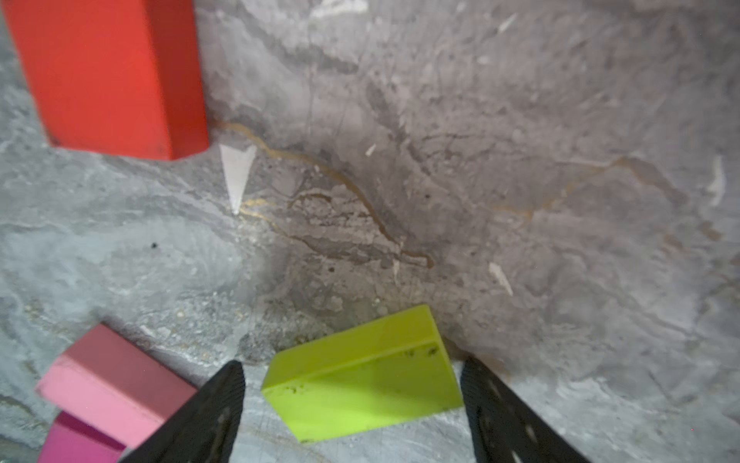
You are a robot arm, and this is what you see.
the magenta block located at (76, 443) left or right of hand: left
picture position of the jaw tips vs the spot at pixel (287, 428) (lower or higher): higher
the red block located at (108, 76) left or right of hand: left
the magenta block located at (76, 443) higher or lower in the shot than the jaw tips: lower
